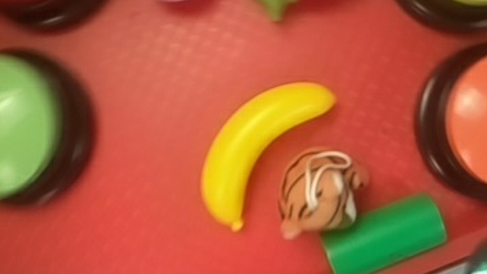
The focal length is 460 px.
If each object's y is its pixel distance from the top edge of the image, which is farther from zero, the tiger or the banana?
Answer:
the tiger
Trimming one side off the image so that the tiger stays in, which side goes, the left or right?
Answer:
left
